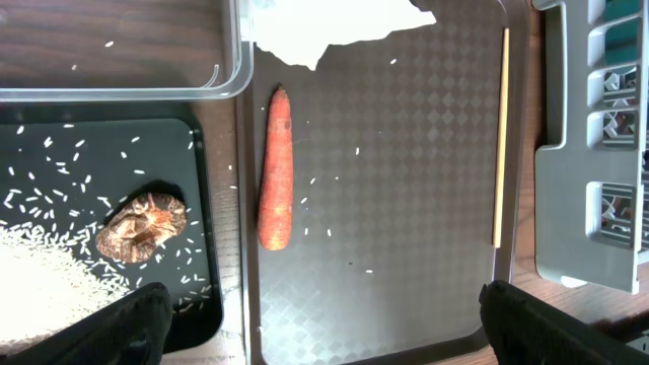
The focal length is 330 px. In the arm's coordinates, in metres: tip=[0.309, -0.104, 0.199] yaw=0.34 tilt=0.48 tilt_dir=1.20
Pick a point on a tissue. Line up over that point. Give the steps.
Tissue: pixel (300, 25)
Where the gripper would land: (252, 199)
Offset right in the picture: about 0.036 m
Offset up in the picture: about 0.140 m
Picture right, in the arm's axes = (cos(yaw), sin(yaw)) = (cos(0.34), sin(0.34)) = (0.943, 0.333)
Picture up, in the arm's axes = (-sin(yaw), cos(yaw)) = (-0.333, 0.943)
Move = offset right * picture right + offset up * picture up = 0.036 * (0.943, 0.333) + 0.140 * (-0.333, 0.943) = (-0.013, 0.144) m
Target = tip + move = (0.309, -0.104) + (-0.013, 0.144) = (0.296, 0.040) m
Length of the move = sqrt((-0.013)^2 + 0.144^2) = 0.145 m
Lined up to begin with (within 0.02 m)? 0.145 >= 0.02, so no
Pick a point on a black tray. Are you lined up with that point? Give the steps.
Black tray: pixel (363, 294)
Where the gripper would land: (252, 199)
Offset right in the picture: about 0.110 m
Offset up in the picture: about -0.103 m
Picture right, in the arm's axes = (cos(yaw), sin(yaw)) = (cos(0.34), sin(0.34)) = (0.943, 0.333)
Picture up, in the arm's axes = (-sin(yaw), cos(yaw)) = (-0.333, 0.943)
Move = offset right * picture right + offset up * picture up = 0.110 * (0.943, 0.333) + (-0.103) * (-0.333, 0.943) = (0.138, -0.060) m
Target = tip + move = (0.309, -0.104) + (0.138, -0.060) = (0.447, -0.164) m
Length of the move = sqrt(0.138^2 + (-0.060)^2) = 0.150 m
Lined up (within 0.02 m)? 0.150 >= 0.02, so no
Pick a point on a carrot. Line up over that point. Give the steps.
Carrot: pixel (274, 222)
Where the gripper would land: (252, 199)
Offset right in the picture: about 0.016 m
Offset up in the picture: about -0.017 m
Picture right, in the arm's axes = (cos(yaw), sin(yaw)) = (cos(0.34), sin(0.34)) = (0.943, 0.333)
Picture up, in the arm's axes = (-sin(yaw), cos(yaw)) = (-0.333, 0.943)
Move = offset right * picture right + offset up * picture up = 0.016 * (0.943, 0.333) + (-0.017) * (-0.333, 0.943) = (0.021, -0.011) m
Target = tip + move = (0.309, -0.104) + (0.021, -0.011) = (0.330, -0.115) m
Length of the move = sqrt(0.021^2 + (-0.011)^2) = 0.024 m
Lined up to begin with (within 0.02 m)? 0.024 >= 0.02, so no
